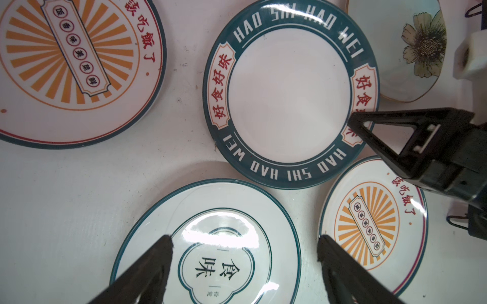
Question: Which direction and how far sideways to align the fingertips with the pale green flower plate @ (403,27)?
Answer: Right by 25.8 cm.

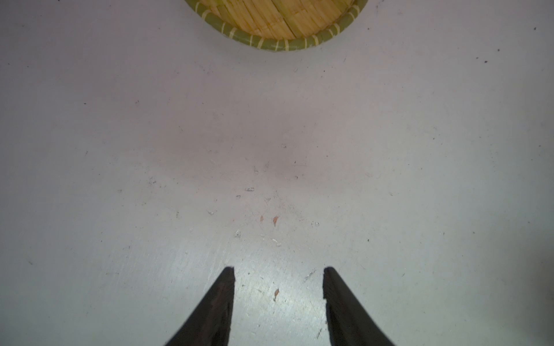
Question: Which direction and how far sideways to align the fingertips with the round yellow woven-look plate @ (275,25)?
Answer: Left by 0.2 cm.

